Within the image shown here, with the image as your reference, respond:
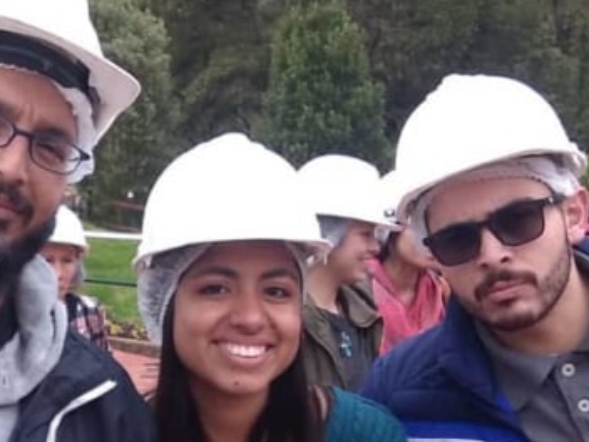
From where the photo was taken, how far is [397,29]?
3059 cm

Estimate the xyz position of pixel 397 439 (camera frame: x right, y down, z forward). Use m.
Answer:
(0.21, 0.45, 2.35)

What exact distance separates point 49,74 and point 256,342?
2.26 feet

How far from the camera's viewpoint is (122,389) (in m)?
2.14

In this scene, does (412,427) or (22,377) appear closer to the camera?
(22,377)

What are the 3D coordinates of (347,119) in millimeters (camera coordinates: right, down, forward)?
(1085, -2130, 23989)

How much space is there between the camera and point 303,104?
79.7ft

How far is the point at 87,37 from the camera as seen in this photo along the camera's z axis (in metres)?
2.25

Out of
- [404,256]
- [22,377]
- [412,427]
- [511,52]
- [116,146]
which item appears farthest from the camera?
[511,52]

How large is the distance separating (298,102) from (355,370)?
67.1 ft

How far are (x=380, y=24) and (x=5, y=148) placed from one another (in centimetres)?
2940

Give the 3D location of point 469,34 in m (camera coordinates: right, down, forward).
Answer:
(4.61, -4.98, 30.81)

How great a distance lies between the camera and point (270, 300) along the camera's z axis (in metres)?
2.39

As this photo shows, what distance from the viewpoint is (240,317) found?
2.33m

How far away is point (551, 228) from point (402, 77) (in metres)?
28.7

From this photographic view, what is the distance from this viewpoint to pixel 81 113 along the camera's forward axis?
7.56 feet

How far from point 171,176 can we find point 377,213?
2.62 meters

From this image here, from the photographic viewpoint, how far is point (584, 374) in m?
2.35

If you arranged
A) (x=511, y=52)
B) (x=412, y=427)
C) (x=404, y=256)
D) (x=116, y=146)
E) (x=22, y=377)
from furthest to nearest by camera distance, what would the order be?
(x=511, y=52) → (x=116, y=146) → (x=404, y=256) → (x=412, y=427) → (x=22, y=377)

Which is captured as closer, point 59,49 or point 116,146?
point 59,49

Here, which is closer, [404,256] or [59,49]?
[59,49]

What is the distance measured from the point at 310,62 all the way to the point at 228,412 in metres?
22.5

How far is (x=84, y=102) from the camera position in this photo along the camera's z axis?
90.3 inches
